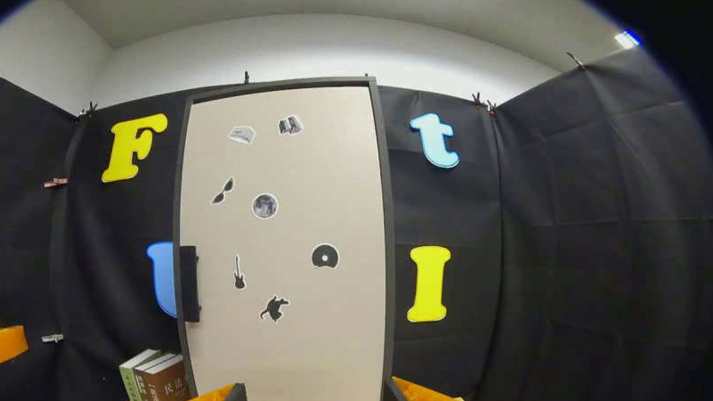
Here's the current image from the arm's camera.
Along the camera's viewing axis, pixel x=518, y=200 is 940 mm out.
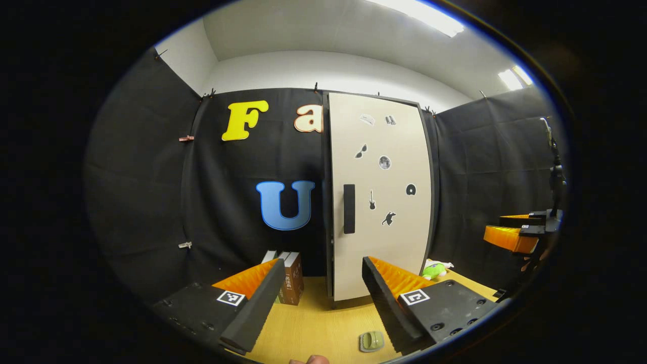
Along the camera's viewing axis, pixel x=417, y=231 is 497 mm out.
